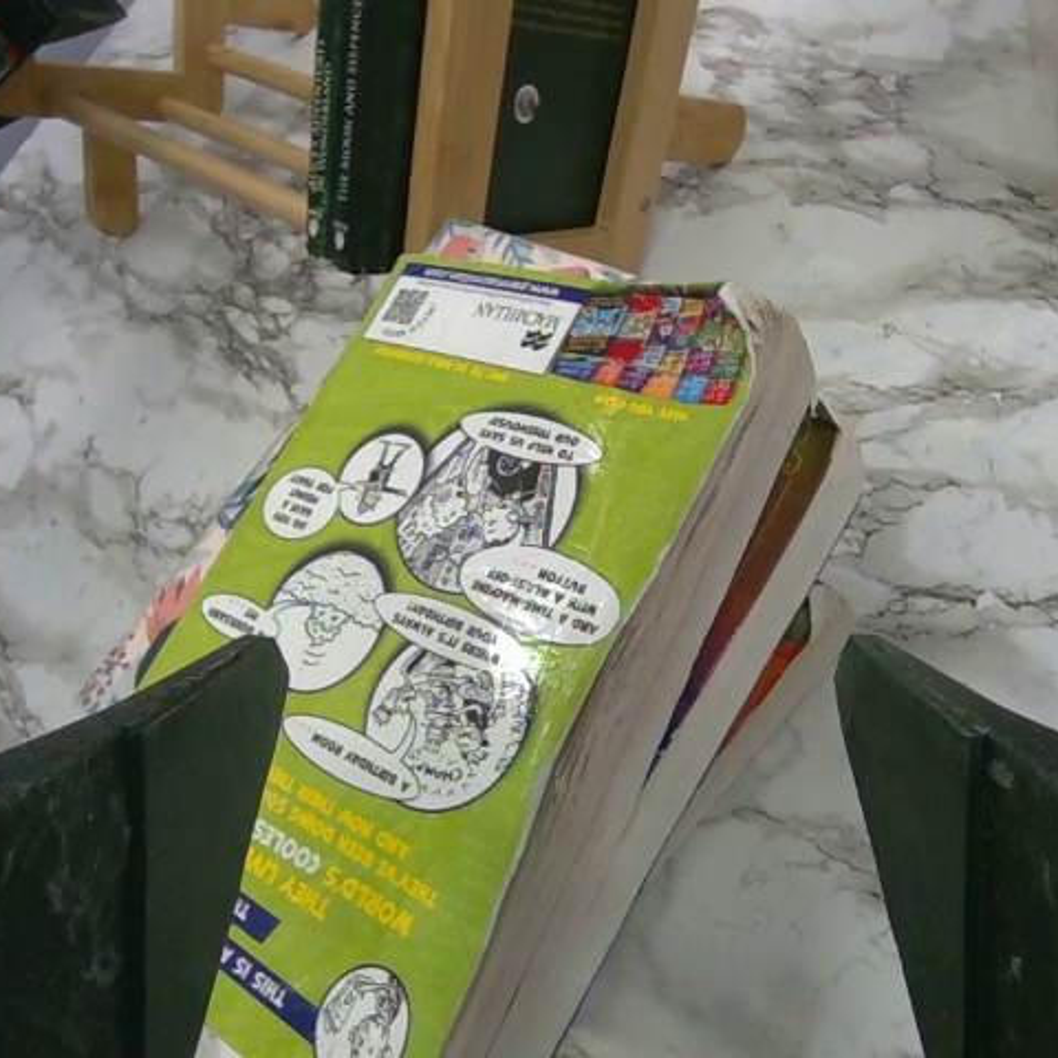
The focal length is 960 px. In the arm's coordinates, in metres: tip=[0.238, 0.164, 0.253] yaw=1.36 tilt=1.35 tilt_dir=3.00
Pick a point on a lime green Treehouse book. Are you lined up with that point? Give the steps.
Lime green Treehouse book: at (503, 446)
Going straight down, the gripper lands at: (763, 857)
Offset right in the picture ≈ -0.033 m
Offset up in the picture ≈ 0.076 m
Picture right, in the arm's axes = (cos(yaw), sin(yaw)) = (cos(1.36), sin(1.36)) = (0.209, 0.978)
Picture up, in the arm's axes = (-sin(yaw), cos(yaw)) = (-0.978, 0.209)
Move = offset right × picture right + offset up × picture up = -0.033 × (0.209, 0.978) + 0.076 × (-0.978, 0.209) = (-0.081, -0.016) m
Goal = tip + move = (0.238, 0.164) + (-0.081, -0.016) = (0.157, 0.148) m
Length of the move = √((-0.081)² + (-0.016)²) = 0.083 m
Lined up (within 0.02 m)? 0.083 ≥ 0.02, so no
